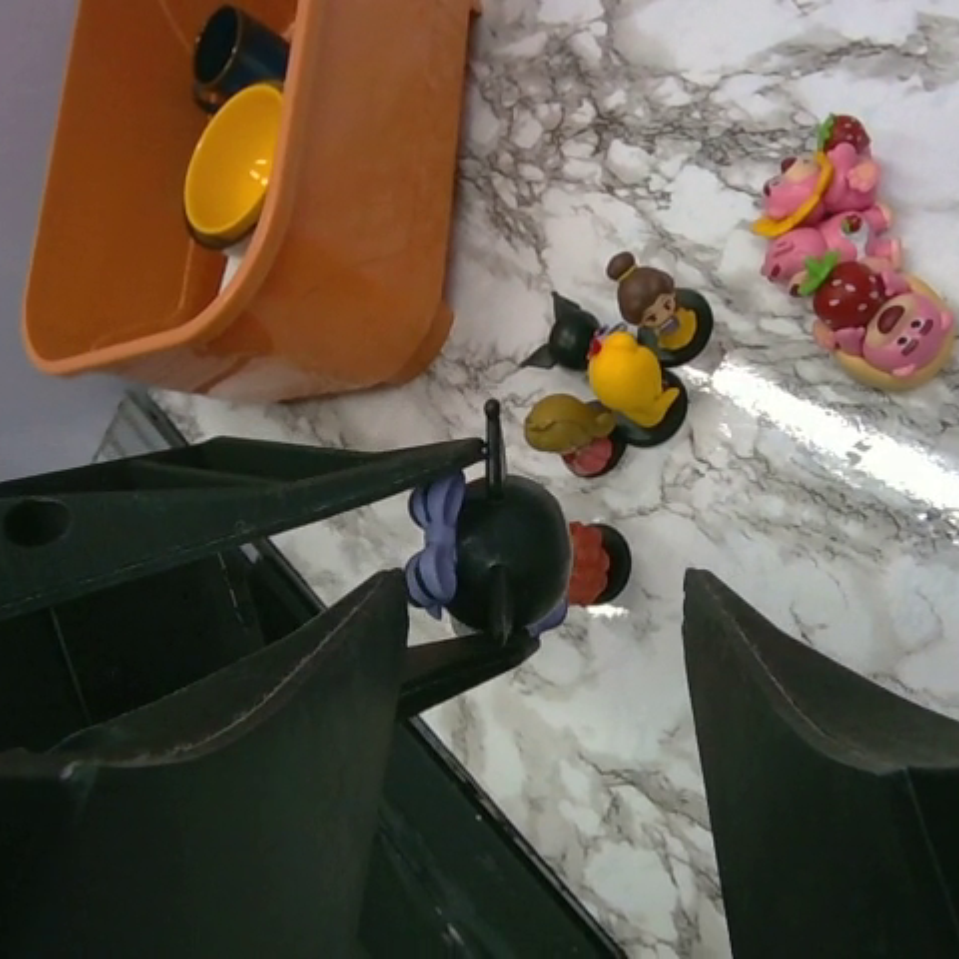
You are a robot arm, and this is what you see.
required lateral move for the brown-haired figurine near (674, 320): right
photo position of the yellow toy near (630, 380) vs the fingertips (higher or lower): higher
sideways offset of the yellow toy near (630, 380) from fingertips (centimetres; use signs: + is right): +4
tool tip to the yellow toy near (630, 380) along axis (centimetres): 22
